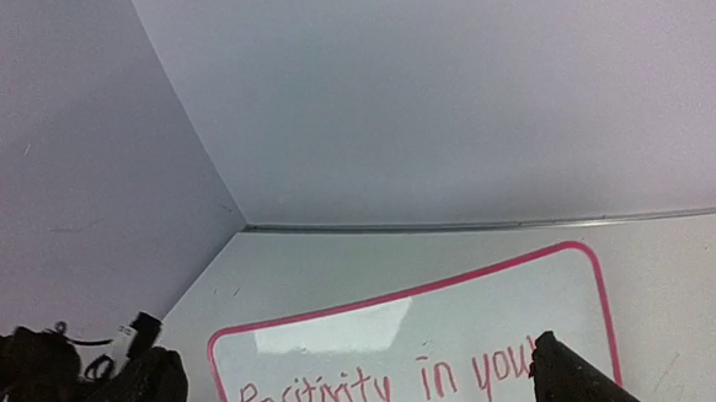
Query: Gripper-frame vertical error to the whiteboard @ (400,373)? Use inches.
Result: down: 8.0 inches
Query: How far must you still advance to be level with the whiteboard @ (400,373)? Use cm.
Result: 14.1 centimetres
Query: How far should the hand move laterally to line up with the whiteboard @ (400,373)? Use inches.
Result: right: 1.4 inches
